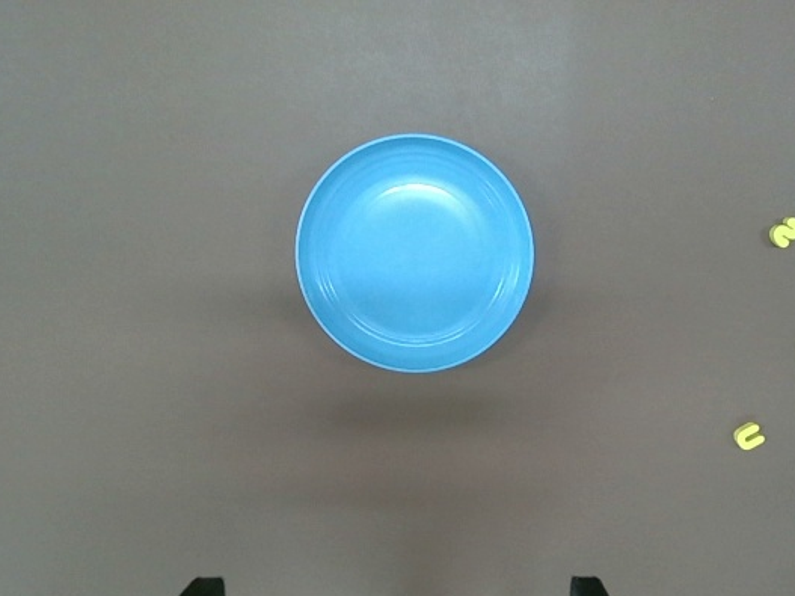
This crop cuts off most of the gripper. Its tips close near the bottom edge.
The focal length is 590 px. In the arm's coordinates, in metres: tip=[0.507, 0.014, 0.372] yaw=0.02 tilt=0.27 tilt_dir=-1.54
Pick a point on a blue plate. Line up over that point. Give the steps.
Blue plate: pixel (417, 233)
Spot straight below the gripper: (421, 289)
Offset right in the image ≈ -0.002 m
Offset up in the image ≈ 0.048 m
Image right, in the arm's axes = (cos(yaw), sin(yaw)) = (cos(0.02), sin(0.02)) = (1.000, 0.020)
Image up, in the arm's axes = (-sin(yaw), cos(yaw)) = (-0.020, 1.000)
Move = offset right × image right + offset up × image up = -0.002 × (1.000, 0.020) + 0.048 × (-0.020, 1.000) = (-0.003, 0.048) m
Goal = tip + move = (0.507, 0.014) + (-0.003, 0.048) = (0.504, 0.062) m
Length of the move = √((-0.003)² + 0.048²) = 0.048 m
Lined up to begin with (within 0.02 m)? 0.048 ≥ 0.02, so no
